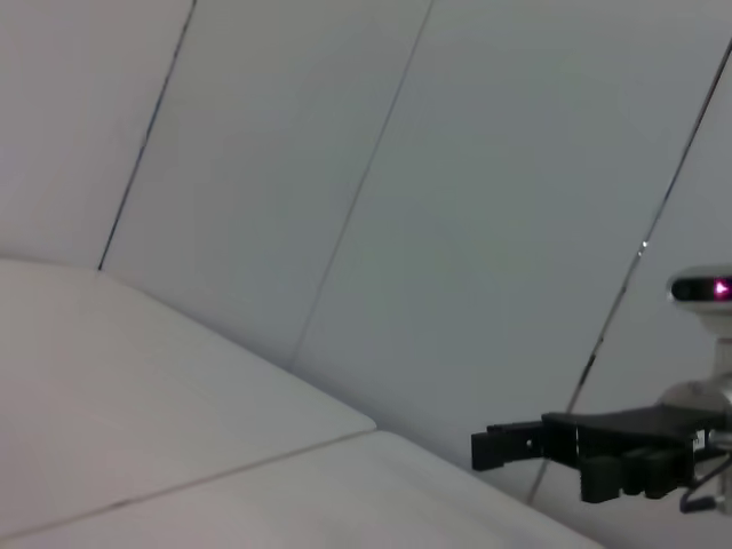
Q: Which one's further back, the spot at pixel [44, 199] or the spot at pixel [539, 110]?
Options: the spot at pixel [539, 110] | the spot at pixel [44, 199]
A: the spot at pixel [44, 199]
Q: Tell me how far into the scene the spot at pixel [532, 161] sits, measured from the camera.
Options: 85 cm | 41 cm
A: 85 cm
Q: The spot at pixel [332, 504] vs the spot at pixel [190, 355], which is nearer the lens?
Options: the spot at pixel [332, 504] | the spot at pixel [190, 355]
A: the spot at pixel [332, 504]
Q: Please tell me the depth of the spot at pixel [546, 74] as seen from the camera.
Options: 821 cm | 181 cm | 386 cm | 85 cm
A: 85 cm
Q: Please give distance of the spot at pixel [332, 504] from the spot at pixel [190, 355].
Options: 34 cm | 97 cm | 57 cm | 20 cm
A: 34 cm
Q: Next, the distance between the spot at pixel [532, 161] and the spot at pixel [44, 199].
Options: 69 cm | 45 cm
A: 69 cm
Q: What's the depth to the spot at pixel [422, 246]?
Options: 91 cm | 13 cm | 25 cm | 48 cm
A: 91 cm
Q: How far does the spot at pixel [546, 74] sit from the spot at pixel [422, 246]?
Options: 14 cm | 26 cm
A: 26 cm
